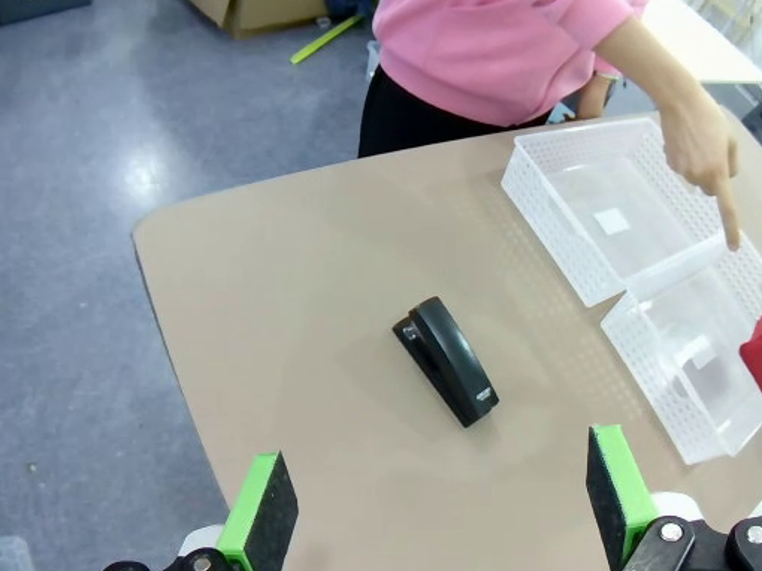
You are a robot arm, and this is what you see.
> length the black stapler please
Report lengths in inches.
4.4 inches
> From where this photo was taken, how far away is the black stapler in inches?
18.5 inches
